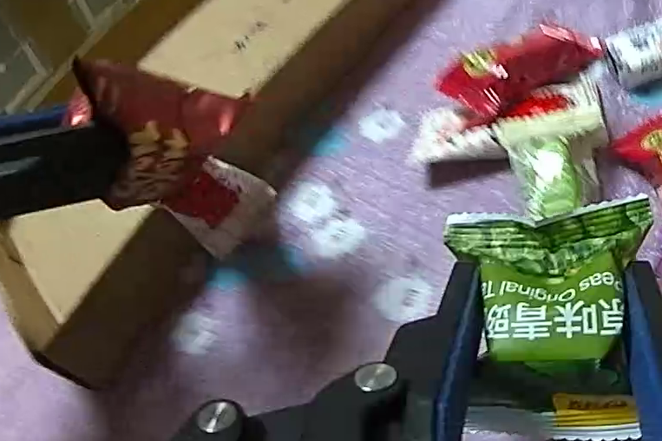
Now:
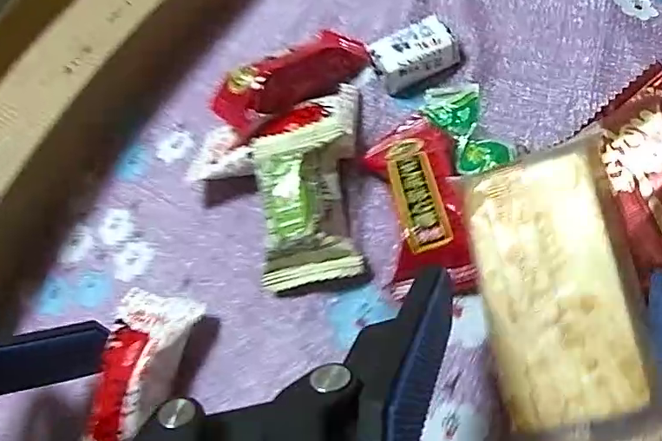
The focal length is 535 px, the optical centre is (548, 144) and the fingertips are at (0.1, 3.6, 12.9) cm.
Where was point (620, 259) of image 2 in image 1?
out of view
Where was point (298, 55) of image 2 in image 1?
[531, 45]
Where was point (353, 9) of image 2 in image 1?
[568, 6]
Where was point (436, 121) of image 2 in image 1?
out of view
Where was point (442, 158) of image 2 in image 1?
out of view
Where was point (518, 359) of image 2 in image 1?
out of view
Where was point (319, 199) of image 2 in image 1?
[585, 183]
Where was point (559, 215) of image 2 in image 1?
out of view
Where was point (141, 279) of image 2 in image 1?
[352, 258]
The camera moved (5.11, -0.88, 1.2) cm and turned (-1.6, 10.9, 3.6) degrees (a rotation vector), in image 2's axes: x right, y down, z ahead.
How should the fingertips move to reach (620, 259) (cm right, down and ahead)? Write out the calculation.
In image 1: out of view, so can't triangulate
Depth by eye ~ 12.5 cm
Right of the camera = (x - centre x) * depth / focal length = (620 - 548) * 12.5 / 535 = 1.7 cm
Down from the camera = (y - centre y) * depth / focal length = (259 - 144) * 12.5 / 535 = 2.7 cm
From the fingertips = (right, down, depth) - fingertips = (1.7, 2.7, 12.5) - (0.1, 3.6, 12.9) = (1.6, -0.9, -0.4) cm
Is that point where the fingertips would close? maybe
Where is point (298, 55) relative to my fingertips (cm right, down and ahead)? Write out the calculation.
In image 1: (531, 45)
Lens distortion: too large to triangulate
Depth by eye ~ 19.3 cm
Right of the camera ~ -9.9 cm
Down from the camera ~ -3.6 cm
From the fingertips = (right, down, depth) - fingertips = (-9.9, -3.6, 19.3) - (0.1, 3.6, 12.9) = (-10.0, -7.2, 6.4) cm
Is that point where the fingertips would close? no
